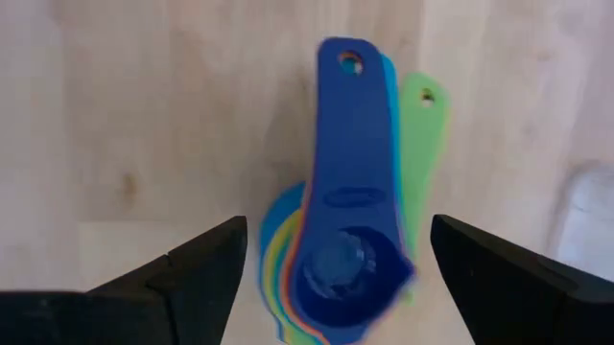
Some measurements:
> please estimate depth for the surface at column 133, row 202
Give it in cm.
About 17 centimeters
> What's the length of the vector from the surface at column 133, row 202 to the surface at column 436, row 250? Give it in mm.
About 153 millimeters
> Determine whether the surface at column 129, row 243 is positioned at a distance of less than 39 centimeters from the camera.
Yes
